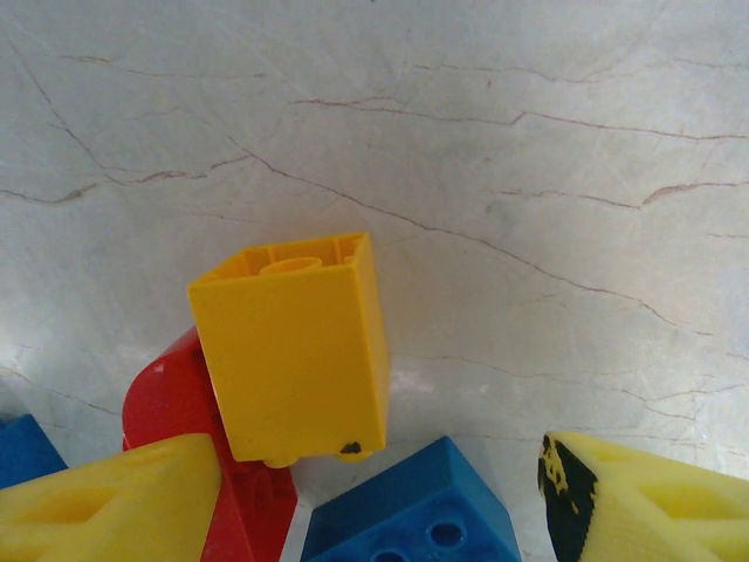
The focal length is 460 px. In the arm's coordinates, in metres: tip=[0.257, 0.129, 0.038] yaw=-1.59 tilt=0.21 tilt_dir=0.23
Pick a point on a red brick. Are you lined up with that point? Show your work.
Red brick: pixel (164, 411)
Going straight down, the gripper lands at: (376, 456)
Offset right in the picture ≈ -0.042 m
Offset up in the picture ≈ 0.010 m
Picture right, in the arm's axes = (cos(yaw), sin(yaw)) = (cos(-1.59), sin(-1.59)) = (-0.019, -1.000)
Picture up, in the arm's axes = (-sin(yaw), cos(yaw)) = (1.000, -0.019)
Move = offset right · picture right + offset up · picture up = -0.042 · (-0.019, -1.000) + 0.010 · (1.000, -0.019) = (0.011, 0.042) m
Target = tip + move = (0.257, 0.129) + (0.011, 0.042) = (0.268, 0.171) m
Length of the move = √(0.011² + 0.042²) = 0.043 m
Lined up (within 0.02 m)? 0.043 ≥ 0.02, so no
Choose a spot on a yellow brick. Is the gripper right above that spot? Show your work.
Yellow brick: pixel (293, 350)
Going straight down, the gripper lands at: (376, 456)
Offset right in the picture ≈ -0.014 m
Offset up in the picture ≈ 0.024 m
Picture right, in the arm's axes = (cos(yaw), sin(yaw)) = (cos(-1.59), sin(-1.59)) = (-0.019, -1.000)
Picture up, in the arm's axes = (-sin(yaw), cos(yaw)) = (1.000, -0.019)
Move = offset right · picture right + offset up · picture up = -0.014 · (-0.019, -1.000) + 0.024 · (1.000, -0.019) = (0.024, 0.014) m
Target = tip + move = (0.257, 0.129) + (0.024, 0.014) = (0.281, 0.143) m
Length of the move = √(0.024² + 0.014²) = 0.028 m
Lined up (within 0.02 m)? 0.028 ≥ 0.02, so no
